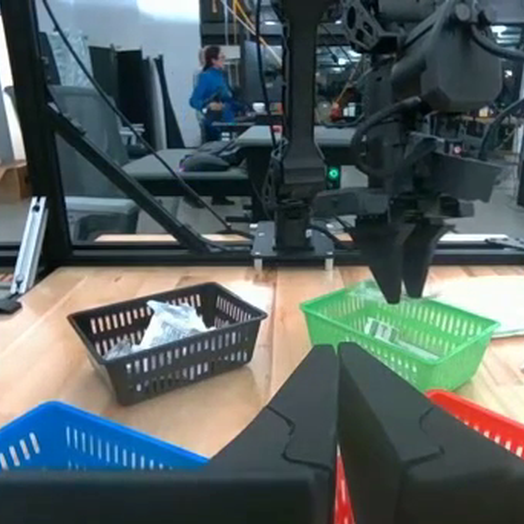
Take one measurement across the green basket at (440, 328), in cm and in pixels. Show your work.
True span ≈ 16.9 cm
Opposite edges: (303, 302), (478, 363)
Span in the image = √((478 − 303)² + (363 − 302)²) = 185 px
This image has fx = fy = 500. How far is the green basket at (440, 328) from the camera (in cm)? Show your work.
Distance from the camera = focal length × true span ÷ span in the image = 500 × 16.9 ÷ 185 = 45.7 cm
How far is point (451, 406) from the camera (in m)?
0.331
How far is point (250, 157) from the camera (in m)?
1.233
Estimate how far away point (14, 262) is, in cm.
74.1
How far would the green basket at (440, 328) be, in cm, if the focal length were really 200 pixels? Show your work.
Distance from the camera = focal length × true span ÷ span in the image = 200 × 16.9 ÷ 185 = 18.3 cm
